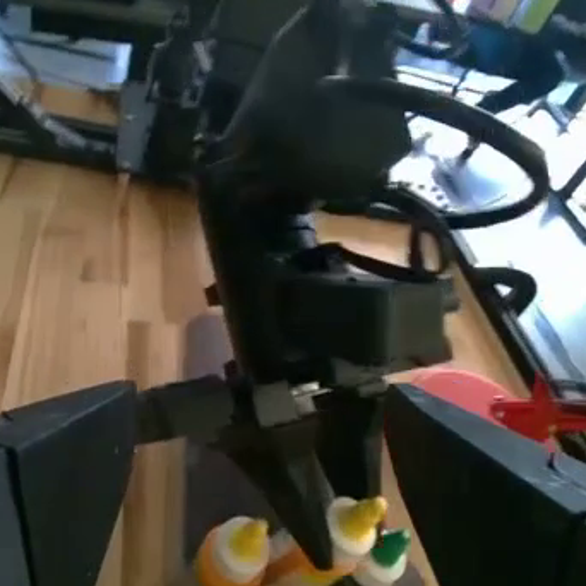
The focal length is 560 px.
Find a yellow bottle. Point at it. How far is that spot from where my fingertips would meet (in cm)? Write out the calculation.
Where the fingertips would meet: at (269, 404), depth ≈ 10.9 cm
Yellow bottle: at (233, 550), depth ≈ 28.8 cm
Forward = object depth − fingertip depth = 28.8 − 10.9 = 17.9 cm
Right of the fingertips ≈ -0.1 cm
Down from the fingertips ≈ 10.7 cm
Total distance = √(forward² + right² + down²) = √(17.9² + (-0.1)² + 10.7²) = 20.9 cm
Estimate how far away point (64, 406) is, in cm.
8.8
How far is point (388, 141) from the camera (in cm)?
20.8
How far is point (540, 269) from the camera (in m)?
2.493
